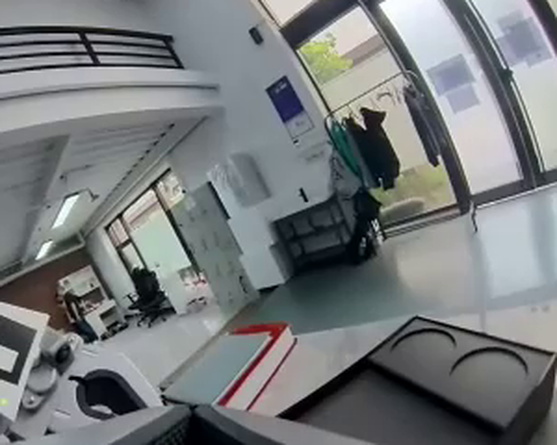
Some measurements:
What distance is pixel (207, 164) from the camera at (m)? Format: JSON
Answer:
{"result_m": 3.9}
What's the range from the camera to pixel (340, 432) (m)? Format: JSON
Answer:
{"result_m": 0.3}
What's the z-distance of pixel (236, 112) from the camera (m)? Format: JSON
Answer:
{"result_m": 3.4}
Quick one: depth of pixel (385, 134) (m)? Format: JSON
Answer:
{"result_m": 2.8}
